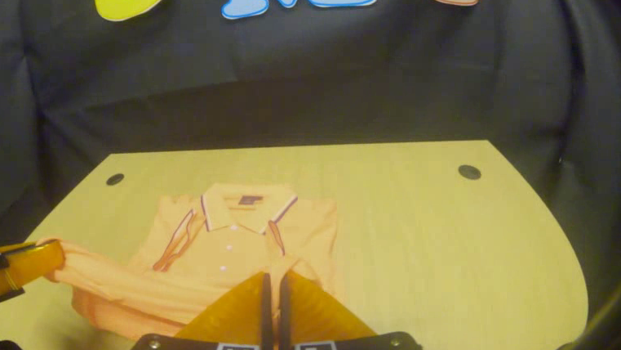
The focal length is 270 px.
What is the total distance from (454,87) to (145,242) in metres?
0.728

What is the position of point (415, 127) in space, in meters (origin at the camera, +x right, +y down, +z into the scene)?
(0.259, -0.126, 0.587)

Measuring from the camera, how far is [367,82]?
0.530 m

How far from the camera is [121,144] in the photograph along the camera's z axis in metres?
0.636

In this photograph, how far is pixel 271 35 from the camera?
47.2cm

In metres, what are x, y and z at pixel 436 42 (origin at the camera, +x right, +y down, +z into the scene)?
(0.292, -0.319, 0.459)

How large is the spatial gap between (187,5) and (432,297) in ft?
2.486

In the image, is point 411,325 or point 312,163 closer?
point 411,325

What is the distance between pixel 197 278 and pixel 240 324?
263 millimetres

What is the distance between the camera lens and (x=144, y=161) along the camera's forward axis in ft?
1.936

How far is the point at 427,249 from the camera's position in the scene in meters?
0.341

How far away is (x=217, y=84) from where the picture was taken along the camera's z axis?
0.536 m

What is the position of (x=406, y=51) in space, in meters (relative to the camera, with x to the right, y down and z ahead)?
(0.220, -0.293, 0.480)

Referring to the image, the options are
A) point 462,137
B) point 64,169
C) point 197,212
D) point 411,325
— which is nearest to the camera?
point 411,325

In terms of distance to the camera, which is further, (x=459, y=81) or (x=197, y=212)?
(x=459, y=81)

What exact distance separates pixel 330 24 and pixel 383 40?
11.8cm

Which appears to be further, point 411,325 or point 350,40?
point 350,40

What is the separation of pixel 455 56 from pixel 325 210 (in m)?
0.486

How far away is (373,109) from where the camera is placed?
56.8 centimetres

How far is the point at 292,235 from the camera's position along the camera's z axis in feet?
1.191

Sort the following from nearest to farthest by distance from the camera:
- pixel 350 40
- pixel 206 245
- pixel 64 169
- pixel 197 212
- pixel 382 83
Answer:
pixel 206 245, pixel 197 212, pixel 350 40, pixel 382 83, pixel 64 169

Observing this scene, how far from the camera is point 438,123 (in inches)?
22.70

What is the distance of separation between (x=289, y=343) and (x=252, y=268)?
0.872ft
